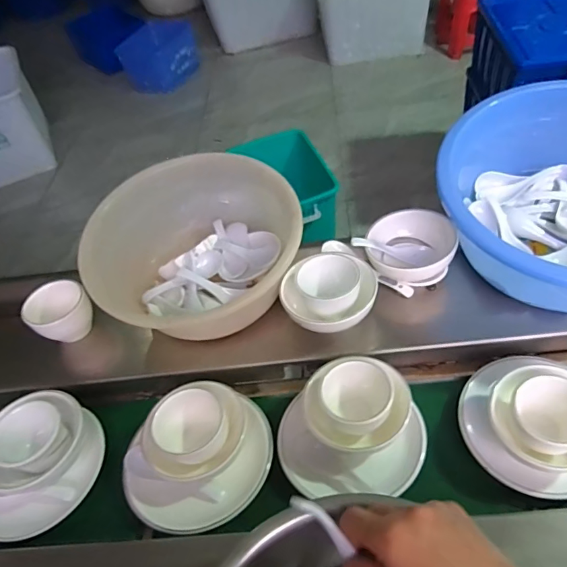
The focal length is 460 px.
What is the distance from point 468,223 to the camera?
53.2 cm

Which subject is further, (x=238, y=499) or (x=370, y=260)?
(x=370, y=260)

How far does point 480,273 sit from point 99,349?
0.513 metres

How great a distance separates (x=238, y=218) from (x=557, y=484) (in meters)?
0.524

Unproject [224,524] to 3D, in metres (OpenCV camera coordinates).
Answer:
(-0.060, 0.247, 0.456)

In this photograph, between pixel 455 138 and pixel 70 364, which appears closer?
pixel 455 138

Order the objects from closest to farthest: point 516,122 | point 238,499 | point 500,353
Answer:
point 238,499 → point 500,353 → point 516,122

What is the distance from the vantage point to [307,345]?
0.601 meters

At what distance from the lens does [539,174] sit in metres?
0.643

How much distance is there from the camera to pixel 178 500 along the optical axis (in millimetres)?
486

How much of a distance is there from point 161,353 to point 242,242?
7.45 inches

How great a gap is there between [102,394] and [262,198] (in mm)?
325

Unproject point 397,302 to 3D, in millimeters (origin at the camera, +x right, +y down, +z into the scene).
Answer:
(154, 27, 612)

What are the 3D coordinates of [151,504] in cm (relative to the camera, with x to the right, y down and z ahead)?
(-14.0, 23.7, 48.2)

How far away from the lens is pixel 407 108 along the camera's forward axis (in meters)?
2.642

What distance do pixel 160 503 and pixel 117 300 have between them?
10.08 inches

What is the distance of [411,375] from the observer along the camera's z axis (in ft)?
1.826

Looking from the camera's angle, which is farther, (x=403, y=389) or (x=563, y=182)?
(x=563, y=182)

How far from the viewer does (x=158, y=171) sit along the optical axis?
0.660 metres

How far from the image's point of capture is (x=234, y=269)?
63.9cm

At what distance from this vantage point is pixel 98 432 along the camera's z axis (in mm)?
555

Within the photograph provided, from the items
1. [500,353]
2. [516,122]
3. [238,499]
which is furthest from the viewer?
[516,122]

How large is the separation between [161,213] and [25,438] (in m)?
0.332
